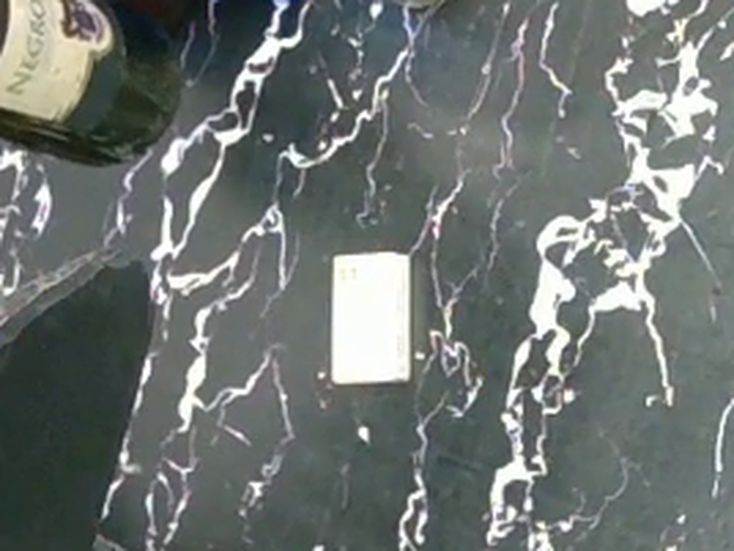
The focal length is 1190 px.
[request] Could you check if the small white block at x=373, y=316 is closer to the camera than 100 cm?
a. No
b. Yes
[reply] b
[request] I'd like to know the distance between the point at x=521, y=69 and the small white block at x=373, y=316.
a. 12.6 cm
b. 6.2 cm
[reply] a
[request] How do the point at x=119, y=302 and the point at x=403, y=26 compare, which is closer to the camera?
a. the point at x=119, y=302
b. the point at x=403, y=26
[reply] a
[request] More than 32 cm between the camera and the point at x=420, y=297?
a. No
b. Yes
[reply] b
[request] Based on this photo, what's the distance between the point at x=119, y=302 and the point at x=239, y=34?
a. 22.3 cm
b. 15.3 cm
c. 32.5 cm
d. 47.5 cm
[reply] d
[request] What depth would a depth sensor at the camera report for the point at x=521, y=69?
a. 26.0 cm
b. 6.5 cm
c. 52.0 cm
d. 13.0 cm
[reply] c
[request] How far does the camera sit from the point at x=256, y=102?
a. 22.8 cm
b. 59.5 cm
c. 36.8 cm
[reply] b
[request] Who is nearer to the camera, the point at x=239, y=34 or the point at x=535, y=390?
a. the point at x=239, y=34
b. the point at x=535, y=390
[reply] b
